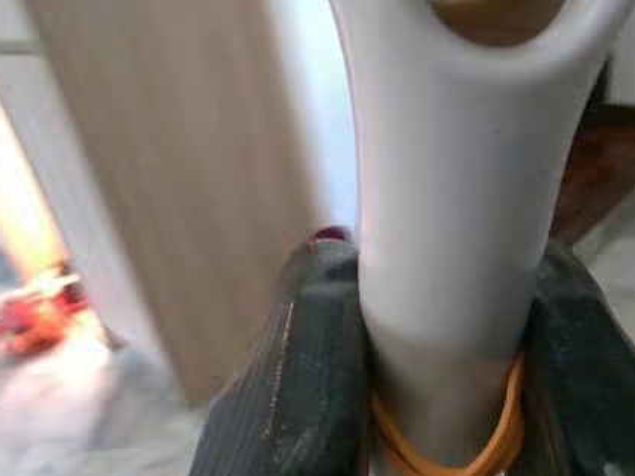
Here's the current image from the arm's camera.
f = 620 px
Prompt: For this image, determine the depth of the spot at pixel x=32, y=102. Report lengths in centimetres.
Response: 113.7 cm

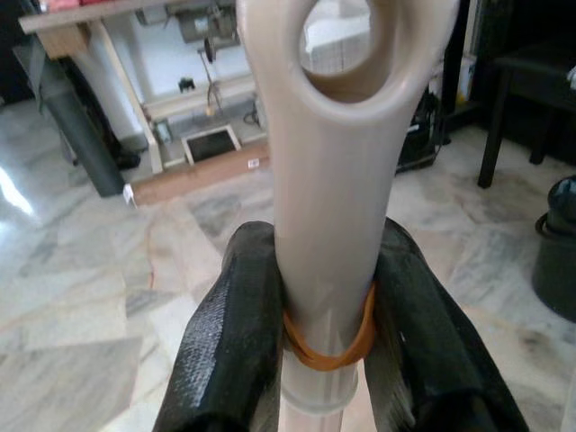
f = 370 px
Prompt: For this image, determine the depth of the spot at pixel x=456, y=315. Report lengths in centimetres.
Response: 6.1 cm

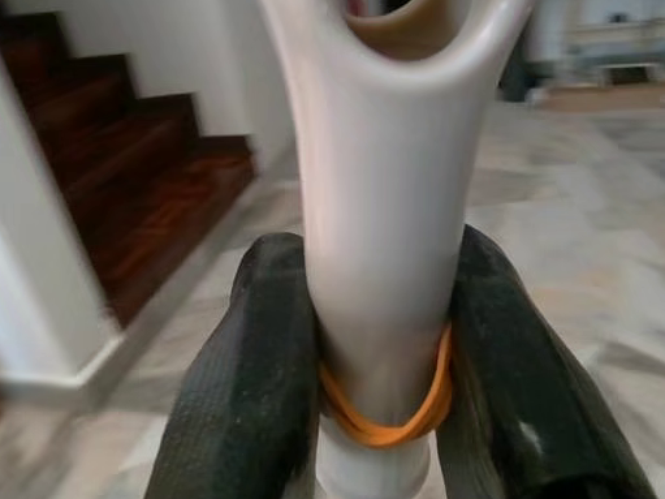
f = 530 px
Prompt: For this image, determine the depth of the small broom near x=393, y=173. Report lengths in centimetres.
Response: 5.9 cm

